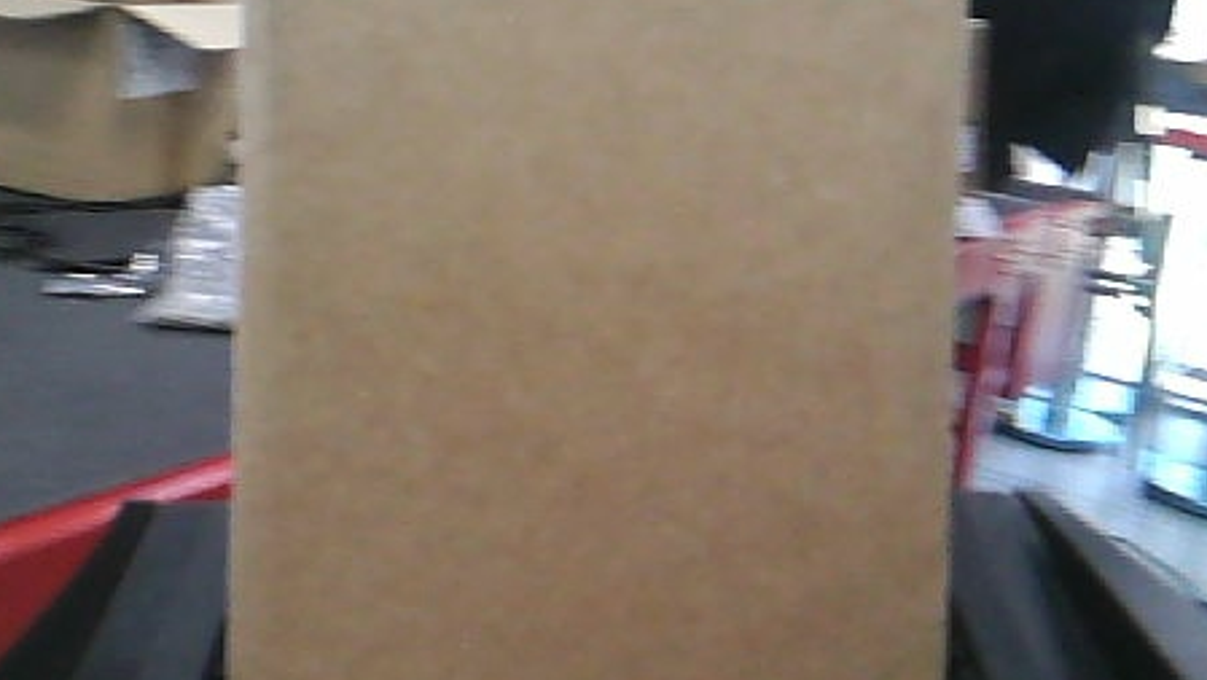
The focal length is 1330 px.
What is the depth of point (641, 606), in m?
0.09
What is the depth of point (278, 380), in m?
0.09
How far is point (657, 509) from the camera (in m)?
0.09
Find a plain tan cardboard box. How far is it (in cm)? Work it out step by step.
Position in the image: (608, 264)
Endpoints: (247, 257), (951, 268)
Apparent size = sqrt((951 - 247)^2 + (268 - 257)^2) = 704 px
Real size: about 4.9 cm
Distance = focal length * real size / apparent size = 1330 * 4.9 / 704 = 9.3 cm
